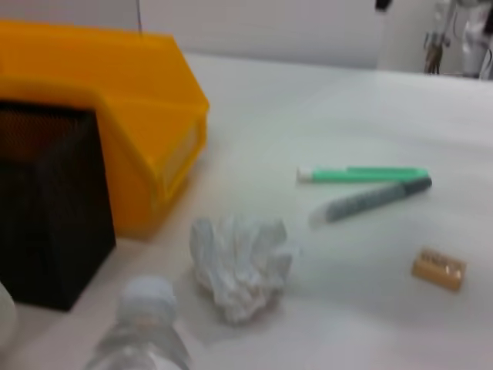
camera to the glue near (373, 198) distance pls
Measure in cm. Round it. 41 cm.
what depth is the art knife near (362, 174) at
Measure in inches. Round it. 18 in.
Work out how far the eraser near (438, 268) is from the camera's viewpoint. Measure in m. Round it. 0.33 m.
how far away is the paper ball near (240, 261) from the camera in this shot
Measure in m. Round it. 0.30 m.
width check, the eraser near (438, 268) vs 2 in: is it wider No.
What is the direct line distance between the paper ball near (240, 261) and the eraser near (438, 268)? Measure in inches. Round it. 6 in.
